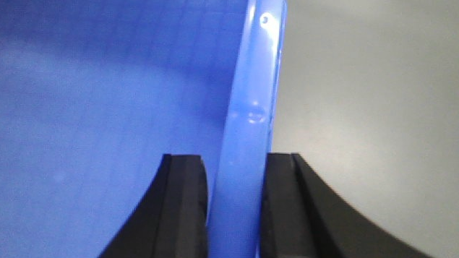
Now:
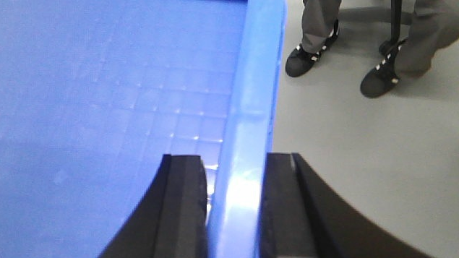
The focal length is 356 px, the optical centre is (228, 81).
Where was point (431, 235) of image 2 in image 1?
[432, 236]
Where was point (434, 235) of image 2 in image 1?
[435, 236]
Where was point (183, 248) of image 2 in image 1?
on the gripper
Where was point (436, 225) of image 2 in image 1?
[437, 227]
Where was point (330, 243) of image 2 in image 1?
on the gripper
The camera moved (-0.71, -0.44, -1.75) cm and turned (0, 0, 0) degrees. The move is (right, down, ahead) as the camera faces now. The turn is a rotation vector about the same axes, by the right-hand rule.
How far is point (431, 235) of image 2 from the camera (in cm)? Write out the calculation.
Same point in image 1: (432, 236)
Lens distortion: small
Corrected for the turn = (432, 236) rotated by (0, 0, 0) degrees = (432, 236)
Parallax in x = 432 - 431 = 1 px, too small to triangulate
Estimated depth ≈ 106.0 cm
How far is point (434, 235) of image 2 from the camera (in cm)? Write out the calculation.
Same point in image 1: (435, 236)
Lens distortion: small
Corrected for the turn = (435, 236) rotated by (0, 0, 0) degrees = (435, 236)
Parallax in x = 435 - 434 = 1 px, too small to triangulate
Estimated depth ≈ 106.0 cm
